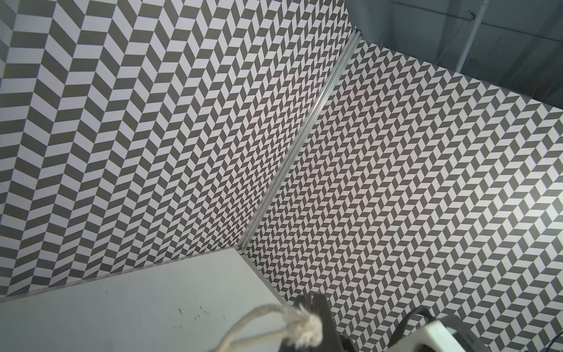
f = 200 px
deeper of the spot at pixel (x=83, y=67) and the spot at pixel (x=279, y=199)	The spot at pixel (x=279, y=199)
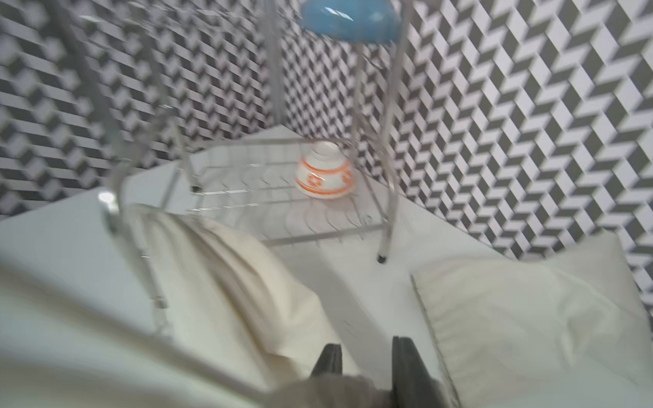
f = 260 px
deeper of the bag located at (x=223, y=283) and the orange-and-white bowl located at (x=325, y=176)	The orange-and-white bowl
